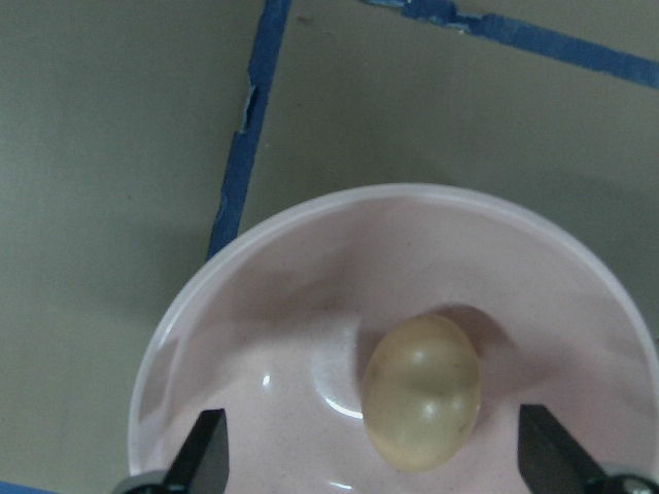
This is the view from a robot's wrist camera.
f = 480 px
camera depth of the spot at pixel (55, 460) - 20.4 cm
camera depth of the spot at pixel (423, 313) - 19.0 cm
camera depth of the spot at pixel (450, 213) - 14.7 cm
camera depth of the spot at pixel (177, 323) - 13.0 cm
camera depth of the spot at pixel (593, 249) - 19.6 cm
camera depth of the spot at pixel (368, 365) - 18.0 cm
